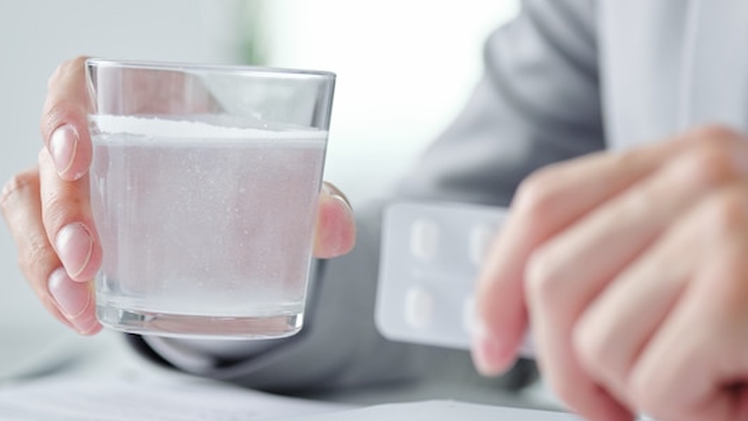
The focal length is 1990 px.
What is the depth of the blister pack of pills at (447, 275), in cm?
62.7
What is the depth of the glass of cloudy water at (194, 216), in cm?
65.1
